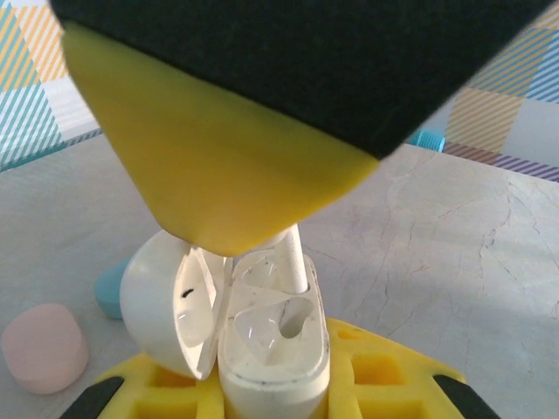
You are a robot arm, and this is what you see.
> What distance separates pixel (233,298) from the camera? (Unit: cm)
approx. 7.3 cm
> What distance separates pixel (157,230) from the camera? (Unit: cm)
approx. 34.3 cm
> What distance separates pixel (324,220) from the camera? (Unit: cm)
approx. 36.5 cm
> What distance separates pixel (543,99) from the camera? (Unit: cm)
approx. 47.8 cm
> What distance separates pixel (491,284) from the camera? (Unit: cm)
approx. 29.9 cm
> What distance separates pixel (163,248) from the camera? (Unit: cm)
approx. 6.4 cm
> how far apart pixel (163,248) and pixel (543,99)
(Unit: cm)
approx. 59.8 cm
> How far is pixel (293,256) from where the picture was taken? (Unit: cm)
approx. 8.0 cm
